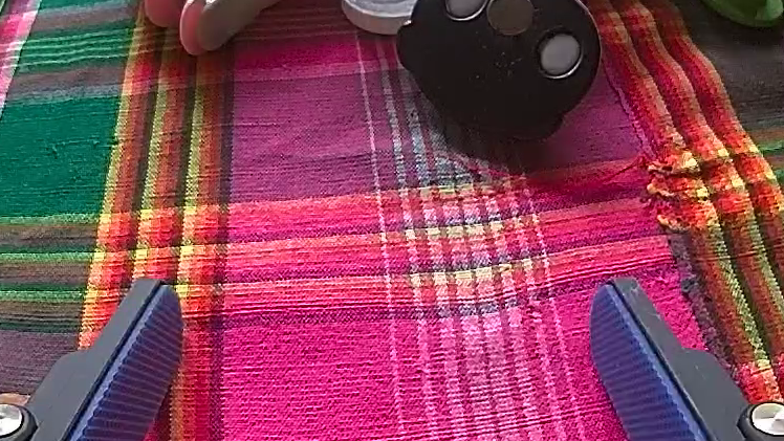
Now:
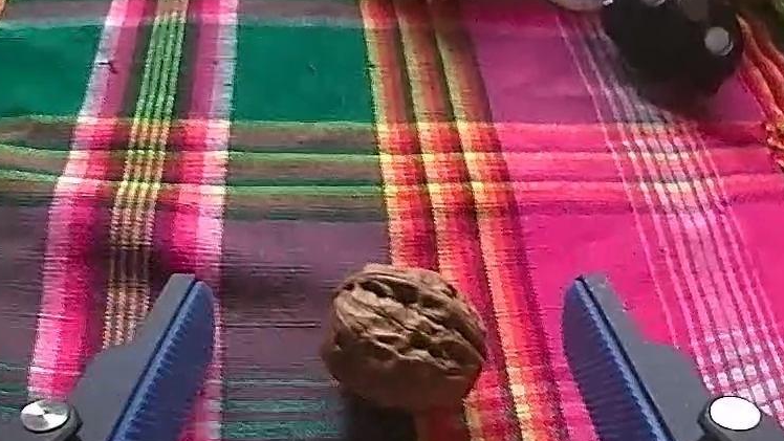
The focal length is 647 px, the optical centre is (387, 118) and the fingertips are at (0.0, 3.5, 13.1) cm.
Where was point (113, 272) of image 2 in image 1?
out of view
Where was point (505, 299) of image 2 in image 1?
[184, 432]
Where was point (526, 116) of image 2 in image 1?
[274, 191]
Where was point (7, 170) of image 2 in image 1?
out of view
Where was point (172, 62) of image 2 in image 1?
out of view
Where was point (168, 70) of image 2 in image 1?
out of view
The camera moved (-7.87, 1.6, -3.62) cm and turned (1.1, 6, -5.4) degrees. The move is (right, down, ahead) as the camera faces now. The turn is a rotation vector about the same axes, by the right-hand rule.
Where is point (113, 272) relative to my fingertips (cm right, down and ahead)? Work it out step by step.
In image 1: out of view, so can't triangulate
Depth by eye ≈ 12.5 cm
Right of the camera ≈ -5.8 cm
Down from the camera ≈ 3.3 cm
From the fingertips = (right, down, depth) - fingertips = (-5.8, 3.3, 12.5) - (0.0, 3.5, 13.1) = (-5.8, -0.2, -0.6) cm
If I closed now, would that point be between the fingertips? no
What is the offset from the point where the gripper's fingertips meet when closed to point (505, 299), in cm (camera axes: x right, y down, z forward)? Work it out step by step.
In image 1: (184, 432)
Lens distortion: large, but it has little effect on this depth
Corrected for the turn = (184, 432) rotated by (-1.1, -6, 5.4) degrees = (73, 436)
Shift in x = 73 - 505 = -432 px
Pixels from centre = 73 - 387 = -314 px
Depth = (focal length * move right - pixels from centre * move ahead) / shift = (647 * (-7.87) - (-314) * (-3.62)) / (-432) = (-5091.89 - 1136.68) / (-432) = -6228.57 / (-432) = 14.4 cm
Right of the camera ≈ 2.7 cm
Down from the camera ≈ 4.2 cm
From the fingertips = (right, down, depth) - fingertips = (2.7, 4.2, 14.4) - (0.0, 3.5, 13.1) = (2.7, 0.7, 1.3) cm
If I closed now, would that point be between the fingertips? maybe
